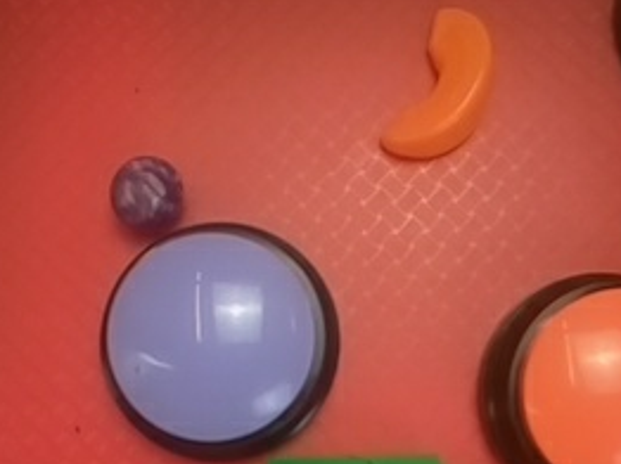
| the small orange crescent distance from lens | 30.6 centimeters |
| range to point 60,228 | 30.6 centimeters |
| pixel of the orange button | 617,389 |
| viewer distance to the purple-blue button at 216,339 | 26.4 centimeters |
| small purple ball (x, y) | 148,195 |
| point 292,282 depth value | 27.3 centimeters |
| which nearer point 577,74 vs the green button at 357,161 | No green button visible |
